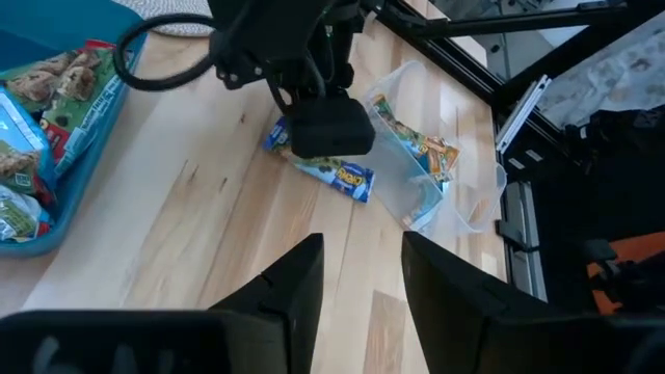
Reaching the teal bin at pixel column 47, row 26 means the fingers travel 232 millimetres left, 86 millimetres up and 187 millimetres forward.
